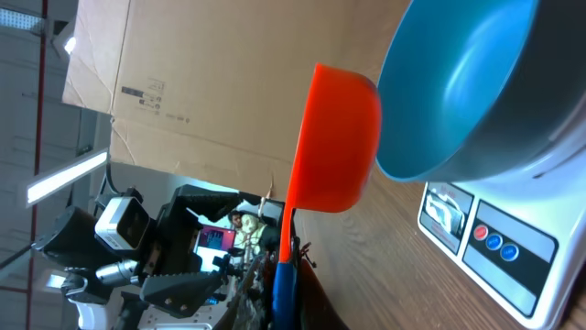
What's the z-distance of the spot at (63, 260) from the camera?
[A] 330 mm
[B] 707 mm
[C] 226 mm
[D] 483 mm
A
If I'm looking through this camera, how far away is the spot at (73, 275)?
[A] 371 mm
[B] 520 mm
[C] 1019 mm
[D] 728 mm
A
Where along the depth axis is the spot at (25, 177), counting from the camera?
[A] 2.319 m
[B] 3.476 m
B
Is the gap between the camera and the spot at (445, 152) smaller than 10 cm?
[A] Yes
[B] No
B
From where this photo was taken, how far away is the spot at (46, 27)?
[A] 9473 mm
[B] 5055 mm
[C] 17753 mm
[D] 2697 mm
D
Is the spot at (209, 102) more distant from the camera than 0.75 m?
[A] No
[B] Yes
B
